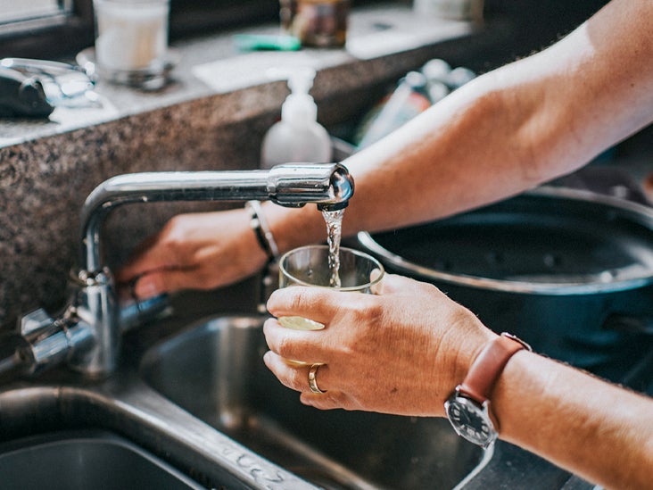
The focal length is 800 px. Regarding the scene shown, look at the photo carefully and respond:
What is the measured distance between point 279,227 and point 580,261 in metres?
0.50

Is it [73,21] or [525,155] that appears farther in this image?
[73,21]

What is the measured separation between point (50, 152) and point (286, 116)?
390 millimetres

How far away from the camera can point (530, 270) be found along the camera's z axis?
1.23 meters

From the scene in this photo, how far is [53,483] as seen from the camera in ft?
3.10

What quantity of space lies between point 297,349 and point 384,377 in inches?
3.3

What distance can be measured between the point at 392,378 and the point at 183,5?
1.05 m

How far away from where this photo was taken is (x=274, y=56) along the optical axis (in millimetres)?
1439

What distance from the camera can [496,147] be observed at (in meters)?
1.05

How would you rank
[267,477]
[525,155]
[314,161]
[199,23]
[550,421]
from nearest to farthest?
[550,421] < [267,477] < [525,155] < [314,161] < [199,23]

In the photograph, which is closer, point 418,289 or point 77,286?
point 418,289

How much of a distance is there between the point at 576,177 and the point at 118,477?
3.37ft

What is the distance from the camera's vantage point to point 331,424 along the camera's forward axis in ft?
3.62

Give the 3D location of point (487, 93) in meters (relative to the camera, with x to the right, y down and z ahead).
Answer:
(0.21, -0.20, 1.04)

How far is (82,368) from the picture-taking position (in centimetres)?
99

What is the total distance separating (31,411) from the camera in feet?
3.17

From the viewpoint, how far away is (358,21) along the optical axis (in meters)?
1.75

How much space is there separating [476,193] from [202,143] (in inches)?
17.9

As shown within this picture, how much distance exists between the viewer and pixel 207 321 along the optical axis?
1.14 m

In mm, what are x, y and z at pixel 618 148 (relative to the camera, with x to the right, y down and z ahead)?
(623, -205, 1698)

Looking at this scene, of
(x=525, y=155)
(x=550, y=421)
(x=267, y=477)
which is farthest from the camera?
(x=525, y=155)

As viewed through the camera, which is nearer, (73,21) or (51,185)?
(51,185)

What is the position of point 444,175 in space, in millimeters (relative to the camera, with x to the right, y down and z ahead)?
(157, -92, 1057)
